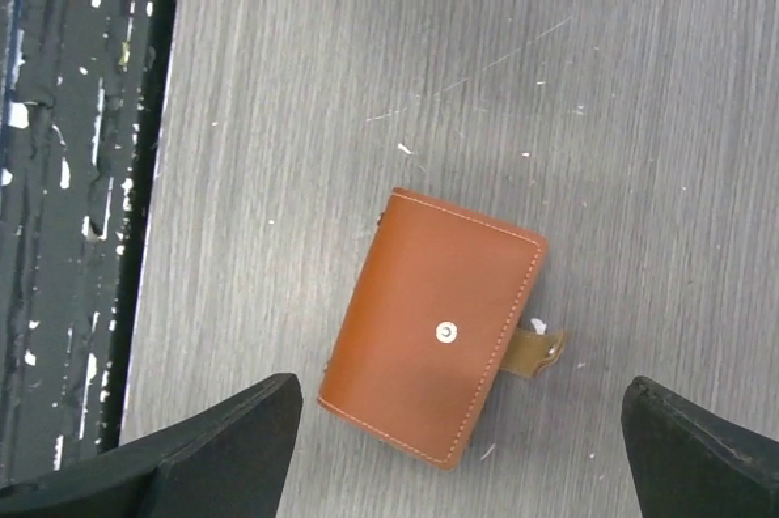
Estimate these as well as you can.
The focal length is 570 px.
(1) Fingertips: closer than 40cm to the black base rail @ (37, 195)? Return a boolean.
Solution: True
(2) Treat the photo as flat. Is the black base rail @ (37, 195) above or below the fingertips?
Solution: Above
